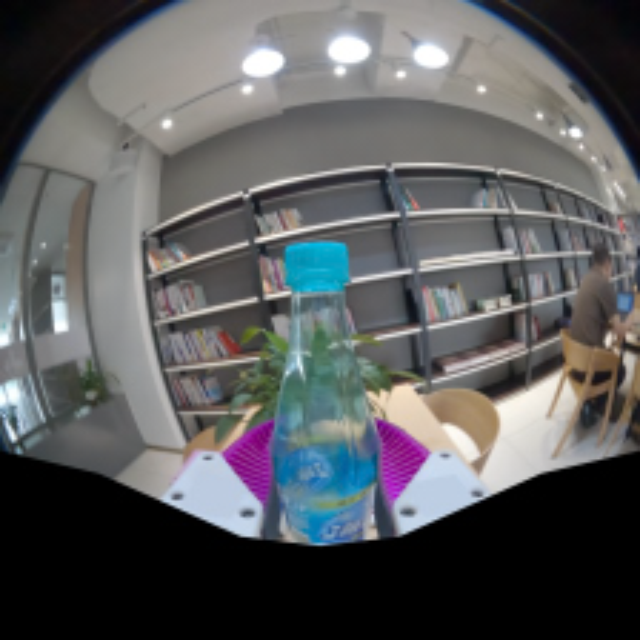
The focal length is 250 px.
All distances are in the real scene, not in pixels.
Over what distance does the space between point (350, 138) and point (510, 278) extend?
77.37 inches

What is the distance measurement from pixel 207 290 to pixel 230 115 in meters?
1.755

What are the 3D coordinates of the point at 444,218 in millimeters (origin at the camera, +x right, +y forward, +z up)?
(1059, 1835, 865)

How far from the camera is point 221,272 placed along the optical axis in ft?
6.580

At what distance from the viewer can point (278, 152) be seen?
74.09 inches

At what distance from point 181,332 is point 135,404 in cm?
95.5

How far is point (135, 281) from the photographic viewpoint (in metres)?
1.670

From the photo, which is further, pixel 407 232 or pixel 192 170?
pixel 192 170

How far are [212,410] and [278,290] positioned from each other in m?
1.138

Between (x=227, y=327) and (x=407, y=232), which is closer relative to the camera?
(x=407, y=232)

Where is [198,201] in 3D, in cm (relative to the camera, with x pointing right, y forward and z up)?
(-116.1, 196.7, 111.5)

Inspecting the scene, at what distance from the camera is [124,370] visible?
1.783 metres

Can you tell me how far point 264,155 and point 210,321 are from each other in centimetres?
159.6

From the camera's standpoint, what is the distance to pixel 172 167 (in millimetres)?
1932

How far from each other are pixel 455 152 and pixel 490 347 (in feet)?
6.270

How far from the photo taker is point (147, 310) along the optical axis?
179.3cm

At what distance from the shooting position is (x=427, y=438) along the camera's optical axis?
1.840 ft

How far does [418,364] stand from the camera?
1.970 metres

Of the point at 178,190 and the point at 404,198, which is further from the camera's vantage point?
the point at 178,190

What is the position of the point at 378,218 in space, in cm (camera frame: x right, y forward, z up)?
(39.6, 159.5, 69.3)

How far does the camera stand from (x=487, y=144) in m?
1.704
